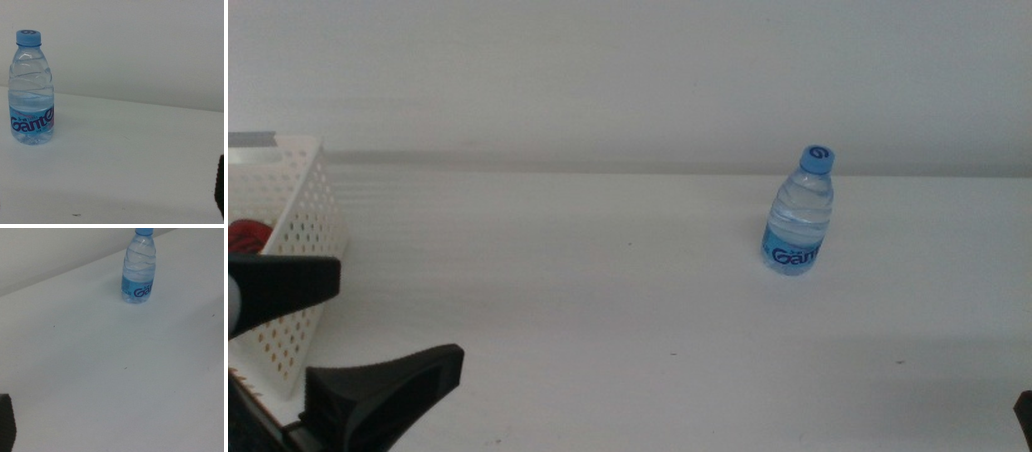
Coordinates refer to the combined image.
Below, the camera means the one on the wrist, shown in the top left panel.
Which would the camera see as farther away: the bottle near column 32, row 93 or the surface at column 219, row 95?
the surface at column 219, row 95
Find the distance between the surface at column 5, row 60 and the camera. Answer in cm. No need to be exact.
62 cm
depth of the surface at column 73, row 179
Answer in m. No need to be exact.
0.37 m
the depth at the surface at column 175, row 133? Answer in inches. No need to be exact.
21 in
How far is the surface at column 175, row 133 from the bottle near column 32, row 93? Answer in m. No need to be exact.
0.27 m
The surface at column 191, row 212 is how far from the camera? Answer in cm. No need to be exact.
36 cm
